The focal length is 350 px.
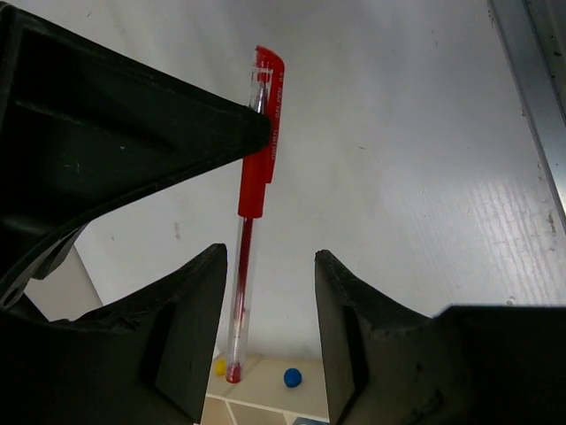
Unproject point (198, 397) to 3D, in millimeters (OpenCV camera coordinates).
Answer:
(-25, 53, 101)

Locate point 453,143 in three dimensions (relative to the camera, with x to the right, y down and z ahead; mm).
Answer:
(121, -51, 245)

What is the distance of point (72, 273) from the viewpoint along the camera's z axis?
62.5 cm

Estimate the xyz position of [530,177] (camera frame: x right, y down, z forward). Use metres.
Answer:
(0.163, -0.025, 0.227)

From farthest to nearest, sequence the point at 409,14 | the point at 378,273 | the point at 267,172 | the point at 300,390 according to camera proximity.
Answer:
the point at 300,390, the point at 378,273, the point at 409,14, the point at 267,172

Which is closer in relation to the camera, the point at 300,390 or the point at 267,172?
the point at 267,172

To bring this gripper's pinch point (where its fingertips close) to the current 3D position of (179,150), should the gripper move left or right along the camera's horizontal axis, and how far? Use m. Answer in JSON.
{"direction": "left", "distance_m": 0.031}

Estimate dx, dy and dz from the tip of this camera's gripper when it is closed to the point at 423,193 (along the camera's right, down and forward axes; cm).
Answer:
(11.4, -3.4, 11.8)

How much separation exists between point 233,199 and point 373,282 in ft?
0.553

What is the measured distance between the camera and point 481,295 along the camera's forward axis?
0.875 feet

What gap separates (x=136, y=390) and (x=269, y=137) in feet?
0.308

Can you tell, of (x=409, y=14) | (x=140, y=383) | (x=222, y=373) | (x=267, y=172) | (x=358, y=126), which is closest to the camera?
(x=140, y=383)

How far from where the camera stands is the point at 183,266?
0.115 metres

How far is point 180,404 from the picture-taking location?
8.4 cm

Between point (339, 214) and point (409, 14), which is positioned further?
point (339, 214)

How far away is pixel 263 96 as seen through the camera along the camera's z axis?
5.06 inches

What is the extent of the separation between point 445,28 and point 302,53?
4.26 inches

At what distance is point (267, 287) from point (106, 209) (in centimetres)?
28.8

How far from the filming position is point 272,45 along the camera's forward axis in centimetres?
29.7

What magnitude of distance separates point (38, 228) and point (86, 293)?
0.606m

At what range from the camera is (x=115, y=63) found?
4.31 inches

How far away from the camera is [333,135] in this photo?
0.960 ft

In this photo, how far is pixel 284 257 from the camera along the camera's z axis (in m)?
0.365

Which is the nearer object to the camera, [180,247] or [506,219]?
[506,219]

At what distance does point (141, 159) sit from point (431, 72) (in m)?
0.208

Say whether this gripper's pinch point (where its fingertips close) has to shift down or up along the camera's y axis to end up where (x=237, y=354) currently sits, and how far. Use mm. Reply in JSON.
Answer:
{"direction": "down", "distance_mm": 49}

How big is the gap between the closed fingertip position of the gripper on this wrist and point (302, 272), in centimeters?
21.4
